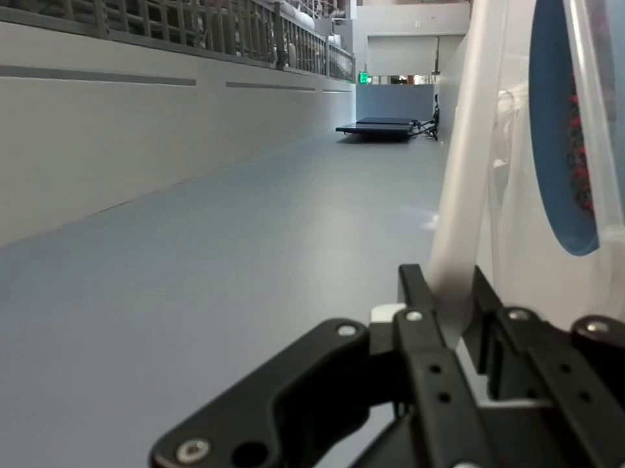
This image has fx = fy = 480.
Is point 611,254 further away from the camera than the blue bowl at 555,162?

Nope.

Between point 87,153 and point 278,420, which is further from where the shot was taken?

Point 87,153.

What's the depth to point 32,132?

1878 mm.

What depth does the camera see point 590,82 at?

166 mm.

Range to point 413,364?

98 mm.

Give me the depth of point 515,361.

106 mm.

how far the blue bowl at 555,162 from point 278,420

331 mm.

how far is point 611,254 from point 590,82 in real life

66 mm.

